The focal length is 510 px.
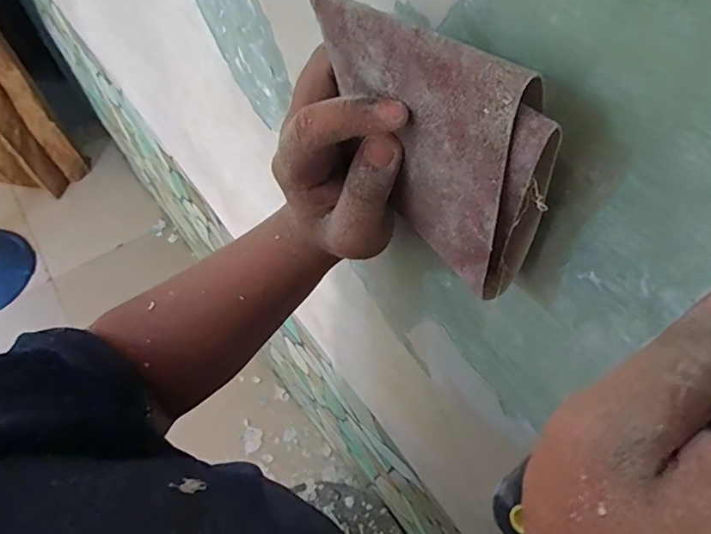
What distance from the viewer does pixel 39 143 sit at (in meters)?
2.13

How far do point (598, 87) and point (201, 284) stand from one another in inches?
11.33

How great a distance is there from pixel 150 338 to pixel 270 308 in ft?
0.30

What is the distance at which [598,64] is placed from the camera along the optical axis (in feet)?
0.54

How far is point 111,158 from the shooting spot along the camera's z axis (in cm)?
231.4

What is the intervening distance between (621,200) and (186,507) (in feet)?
0.82

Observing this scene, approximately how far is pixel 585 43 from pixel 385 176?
0.334ft

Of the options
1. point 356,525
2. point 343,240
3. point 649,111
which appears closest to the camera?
point 649,111

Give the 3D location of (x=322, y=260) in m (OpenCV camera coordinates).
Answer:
(-0.022, -0.005, 0.344)

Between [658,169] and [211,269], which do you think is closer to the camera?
[658,169]

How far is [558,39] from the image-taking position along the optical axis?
6.74 inches

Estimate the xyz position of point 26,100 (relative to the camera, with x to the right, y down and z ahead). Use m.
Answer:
(-1.357, -0.691, 2.097)

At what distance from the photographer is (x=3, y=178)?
215.5 centimetres

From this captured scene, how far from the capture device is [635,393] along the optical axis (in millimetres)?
129

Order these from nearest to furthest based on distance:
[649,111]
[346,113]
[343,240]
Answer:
[649,111], [346,113], [343,240]

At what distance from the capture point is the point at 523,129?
0.16m

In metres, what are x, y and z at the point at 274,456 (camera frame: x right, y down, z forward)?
(-0.281, 0.656, 1.818)

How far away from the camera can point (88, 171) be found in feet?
7.55

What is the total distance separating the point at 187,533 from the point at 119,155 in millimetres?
2413

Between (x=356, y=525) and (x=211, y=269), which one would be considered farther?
(x=356, y=525)

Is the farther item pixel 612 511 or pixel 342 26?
pixel 342 26

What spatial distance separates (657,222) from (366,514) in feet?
4.55

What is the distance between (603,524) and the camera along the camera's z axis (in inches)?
4.83
